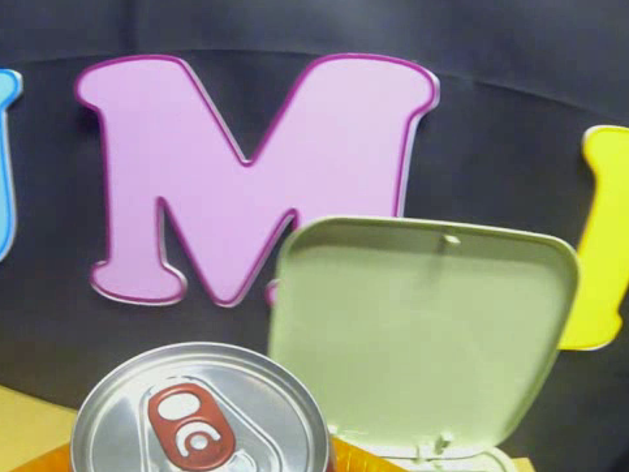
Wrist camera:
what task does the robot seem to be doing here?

It seems to be holding a drink can near an open green container, maybe to move or place it.

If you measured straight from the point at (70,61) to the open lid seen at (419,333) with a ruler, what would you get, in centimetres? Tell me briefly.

The distance is about 42.6 centimetres.

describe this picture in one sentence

A silver-topped can with a red pull tab sits between orange gripper fingers in front of a raised pale green lid, with colorful letters on a dark background behind.

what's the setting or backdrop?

dark backdrop with big colorful letters, tan surface below

